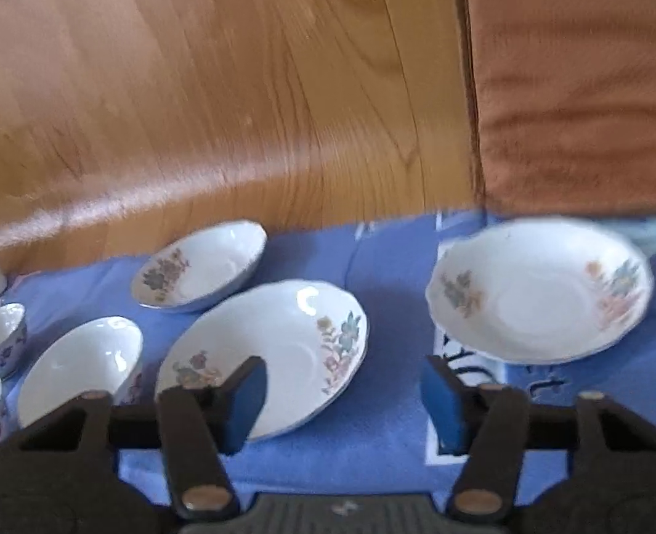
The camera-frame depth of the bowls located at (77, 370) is 25.7 centimeters.
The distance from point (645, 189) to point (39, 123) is 62.2 centimeters.
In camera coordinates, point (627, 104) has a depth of 28.8 centimeters.
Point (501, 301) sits 23.3 centimeters from the camera.
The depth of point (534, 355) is 18.8 centimeters.
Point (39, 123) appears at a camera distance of 45.7 centimeters.
